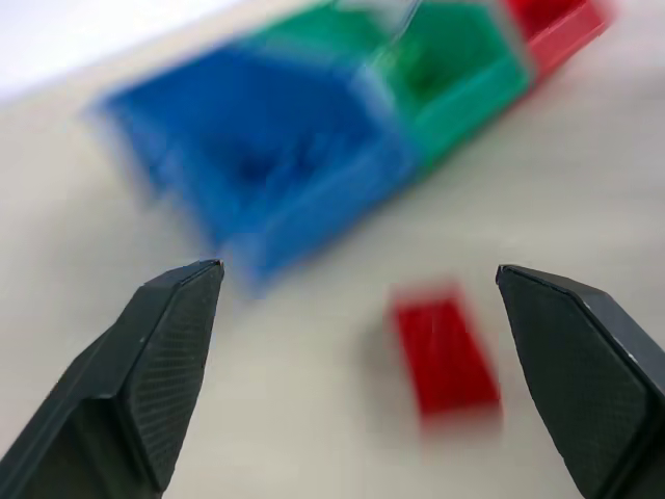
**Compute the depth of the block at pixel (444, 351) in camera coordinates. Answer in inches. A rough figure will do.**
about 7 inches

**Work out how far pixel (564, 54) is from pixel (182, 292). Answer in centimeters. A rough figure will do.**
about 34 centimeters

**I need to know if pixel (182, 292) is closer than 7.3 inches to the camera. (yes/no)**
yes

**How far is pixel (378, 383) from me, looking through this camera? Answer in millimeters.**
about 168 millimeters

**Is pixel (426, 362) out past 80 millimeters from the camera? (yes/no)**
yes

